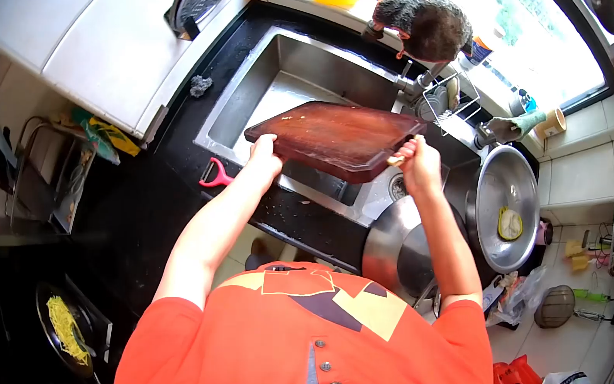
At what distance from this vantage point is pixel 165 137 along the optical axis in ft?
1.784

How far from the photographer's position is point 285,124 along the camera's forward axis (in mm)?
589

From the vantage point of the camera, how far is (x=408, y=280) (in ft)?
1.545

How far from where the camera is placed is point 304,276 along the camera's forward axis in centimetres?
32.0

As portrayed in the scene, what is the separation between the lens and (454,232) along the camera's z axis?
0.333 metres

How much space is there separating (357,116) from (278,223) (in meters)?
0.319

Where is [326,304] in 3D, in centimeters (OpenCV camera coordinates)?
(2.5, 13.9, 27.2)

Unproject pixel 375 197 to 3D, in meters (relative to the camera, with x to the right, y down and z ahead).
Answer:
(0.212, 0.016, 0.717)

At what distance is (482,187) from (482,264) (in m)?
0.220

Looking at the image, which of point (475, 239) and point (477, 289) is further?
point (475, 239)

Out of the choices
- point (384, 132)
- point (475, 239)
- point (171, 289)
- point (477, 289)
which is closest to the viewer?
point (171, 289)

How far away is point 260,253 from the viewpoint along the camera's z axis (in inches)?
49.35

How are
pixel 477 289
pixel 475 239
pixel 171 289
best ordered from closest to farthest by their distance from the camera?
pixel 171 289 → pixel 477 289 → pixel 475 239

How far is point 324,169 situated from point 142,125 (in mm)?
435

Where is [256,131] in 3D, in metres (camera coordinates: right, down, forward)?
(-0.130, -0.155, 0.590)

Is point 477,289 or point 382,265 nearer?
point 477,289

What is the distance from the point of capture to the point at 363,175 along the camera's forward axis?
1.219ft

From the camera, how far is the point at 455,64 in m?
0.510

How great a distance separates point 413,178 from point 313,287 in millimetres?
234

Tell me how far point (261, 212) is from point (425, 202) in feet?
1.141

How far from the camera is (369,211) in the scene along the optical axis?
71.6 centimetres

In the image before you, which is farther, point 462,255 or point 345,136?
point 345,136

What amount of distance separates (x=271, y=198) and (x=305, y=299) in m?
0.299
